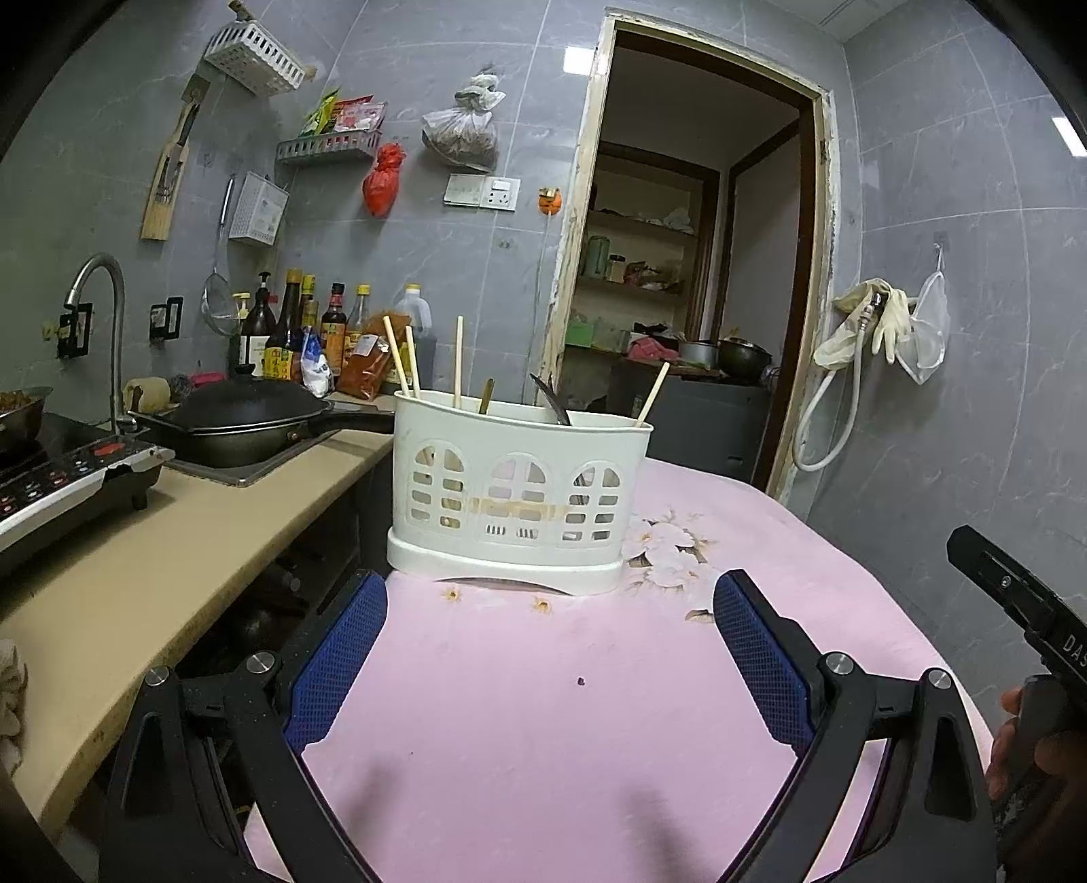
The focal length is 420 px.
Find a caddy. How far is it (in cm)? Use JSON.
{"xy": [519, 492], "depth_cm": 27.4}
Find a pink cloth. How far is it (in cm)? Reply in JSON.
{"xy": [578, 712], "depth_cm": 18.6}
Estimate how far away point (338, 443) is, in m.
0.521
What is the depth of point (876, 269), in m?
0.789
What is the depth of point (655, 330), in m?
2.115
